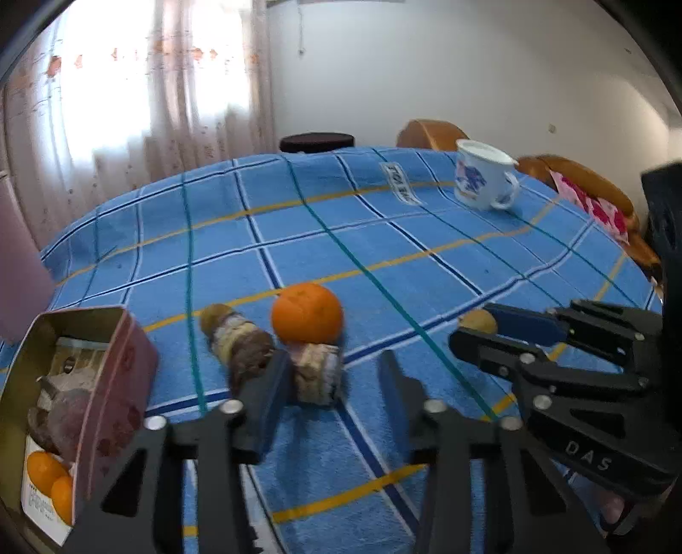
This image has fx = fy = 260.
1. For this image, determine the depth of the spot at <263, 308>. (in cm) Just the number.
19.8
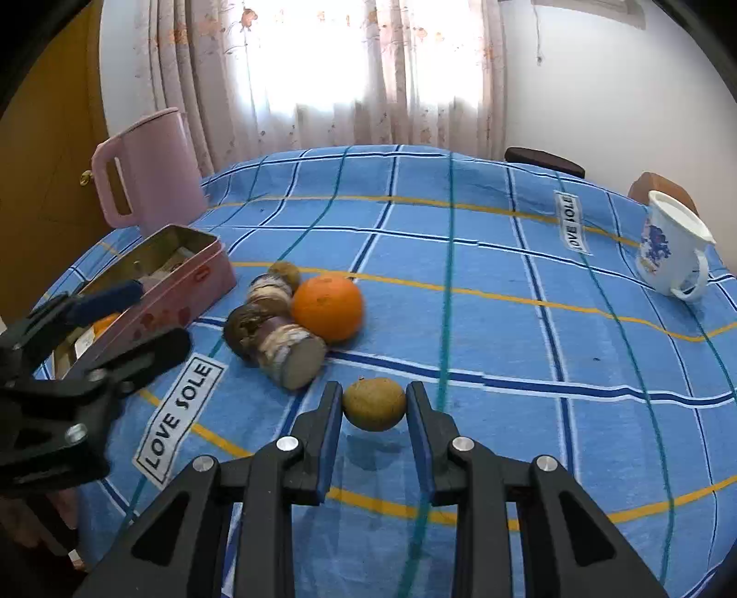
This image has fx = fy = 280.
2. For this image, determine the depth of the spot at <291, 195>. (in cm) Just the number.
37.5
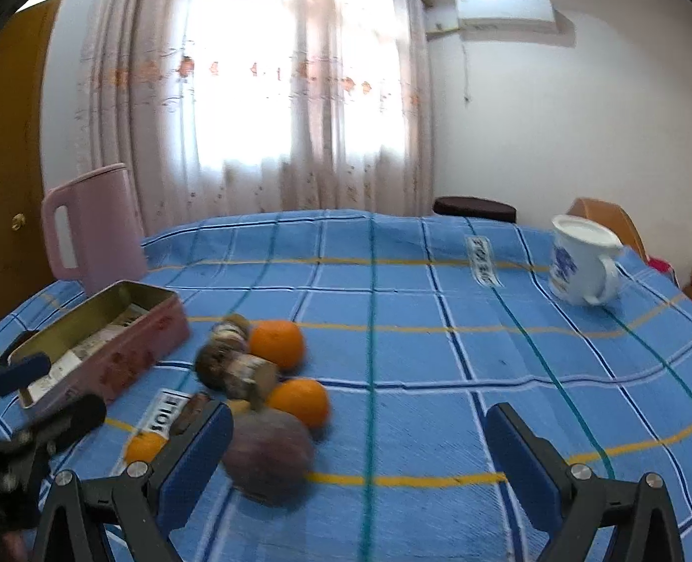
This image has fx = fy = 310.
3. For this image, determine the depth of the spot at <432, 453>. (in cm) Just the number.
15.6
